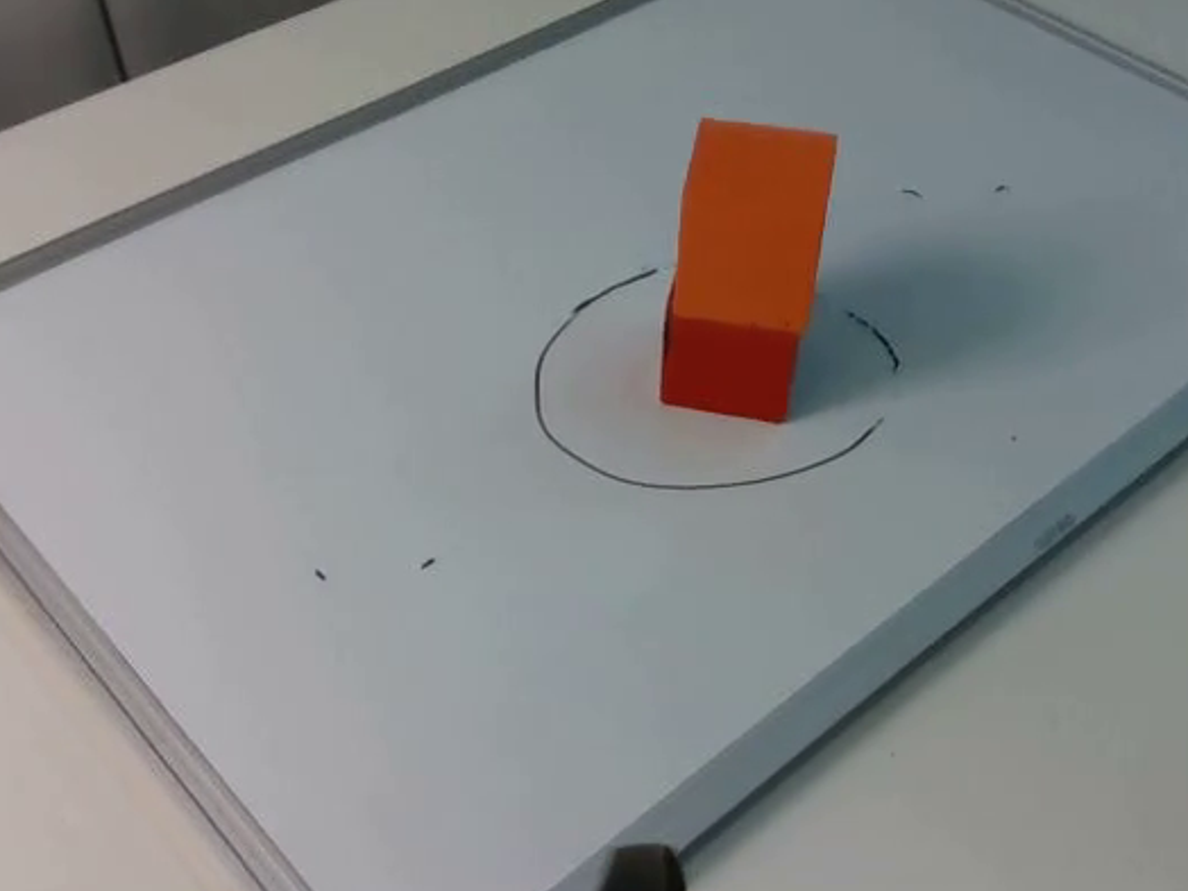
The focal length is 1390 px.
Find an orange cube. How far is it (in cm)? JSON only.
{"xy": [756, 198], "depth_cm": 47.9}
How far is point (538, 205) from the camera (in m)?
0.628
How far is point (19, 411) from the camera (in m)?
0.539
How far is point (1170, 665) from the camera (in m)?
0.476
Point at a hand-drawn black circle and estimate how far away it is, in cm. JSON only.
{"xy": [592, 300], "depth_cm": 58.3}
